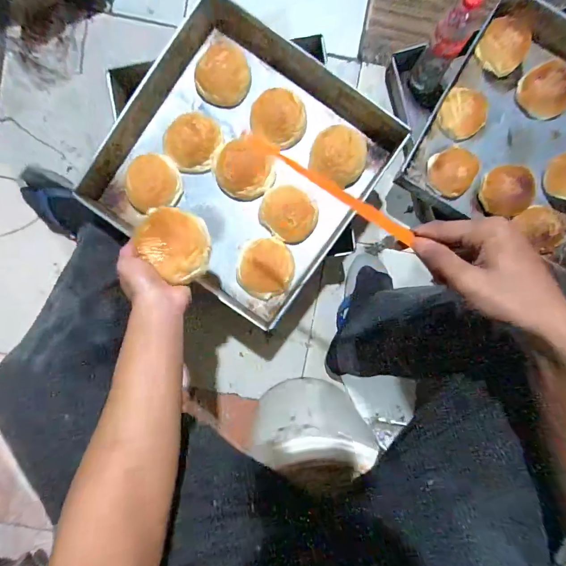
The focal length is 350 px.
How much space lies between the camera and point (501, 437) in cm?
35.5

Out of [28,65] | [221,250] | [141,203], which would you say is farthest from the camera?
[28,65]

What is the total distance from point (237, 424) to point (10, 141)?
33.10 inches

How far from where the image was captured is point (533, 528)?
1.070 feet

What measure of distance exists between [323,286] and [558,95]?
0.61 meters

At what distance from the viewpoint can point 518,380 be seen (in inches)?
13.39

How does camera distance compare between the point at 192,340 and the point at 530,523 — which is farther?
the point at 192,340

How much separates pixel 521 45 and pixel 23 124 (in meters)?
1.08

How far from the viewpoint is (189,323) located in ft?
2.75

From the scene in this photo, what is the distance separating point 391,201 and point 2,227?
3.003 ft

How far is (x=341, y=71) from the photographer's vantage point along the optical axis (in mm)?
811

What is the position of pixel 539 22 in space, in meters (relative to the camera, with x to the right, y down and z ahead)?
(0.562, -0.571, 0.765)

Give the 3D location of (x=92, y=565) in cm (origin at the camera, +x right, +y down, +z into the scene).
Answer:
(-14.5, 21.5, 26.6)

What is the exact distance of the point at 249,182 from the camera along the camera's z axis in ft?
2.07

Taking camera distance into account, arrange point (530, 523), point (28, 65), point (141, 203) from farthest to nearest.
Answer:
point (28, 65) → point (141, 203) → point (530, 523)

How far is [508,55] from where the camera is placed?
2.315 feet

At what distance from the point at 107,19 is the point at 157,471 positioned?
0.94 meters

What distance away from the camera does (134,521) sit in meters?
0.30

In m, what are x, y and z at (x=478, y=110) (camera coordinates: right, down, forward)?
(0.394, -0.348, 0.707)

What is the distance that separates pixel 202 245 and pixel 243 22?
448 mm

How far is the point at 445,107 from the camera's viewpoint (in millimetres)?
716

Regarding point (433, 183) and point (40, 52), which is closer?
point (433, 183)

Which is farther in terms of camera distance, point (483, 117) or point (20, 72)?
point (20, 72)
